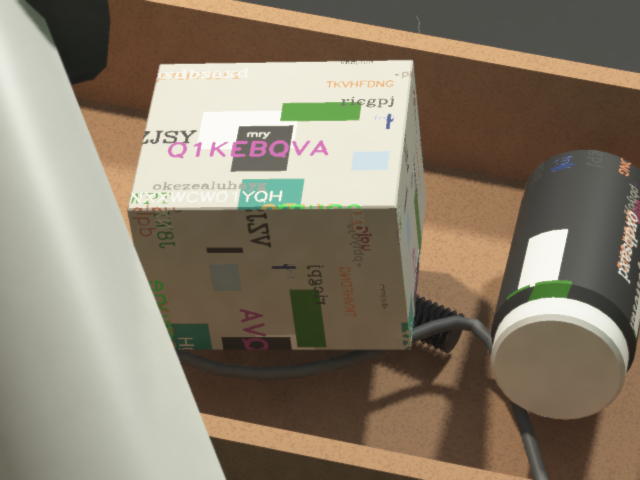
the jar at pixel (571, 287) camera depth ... 1160 millimeters
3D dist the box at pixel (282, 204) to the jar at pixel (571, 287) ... 129 millimeters
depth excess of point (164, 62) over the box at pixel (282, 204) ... 181 millimeters
